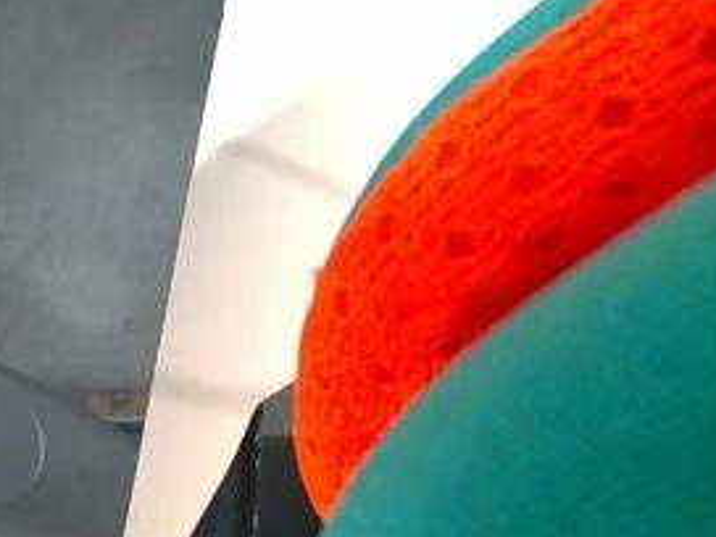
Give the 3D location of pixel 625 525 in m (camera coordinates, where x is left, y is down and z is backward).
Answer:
(-0.014, 0.014, -0.055)

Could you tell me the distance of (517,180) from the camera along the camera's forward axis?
60mm

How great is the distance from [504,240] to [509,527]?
0.016m

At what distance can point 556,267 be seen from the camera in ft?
0.199

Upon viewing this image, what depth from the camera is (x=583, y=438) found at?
55 millimetres

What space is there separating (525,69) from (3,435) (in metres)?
0.340

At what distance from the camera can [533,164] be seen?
2.34 inches

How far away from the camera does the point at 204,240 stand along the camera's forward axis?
0.305 m

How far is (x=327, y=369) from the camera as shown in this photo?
0.065 m

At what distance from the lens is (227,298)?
0.291 m

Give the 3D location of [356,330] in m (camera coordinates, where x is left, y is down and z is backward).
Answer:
(0.000, 0.004, -0.063)

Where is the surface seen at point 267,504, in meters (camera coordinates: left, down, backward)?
(0.006, 0.016, -0.068)

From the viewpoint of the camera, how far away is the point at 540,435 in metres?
0.056

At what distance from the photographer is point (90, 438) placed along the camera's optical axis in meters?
0.413
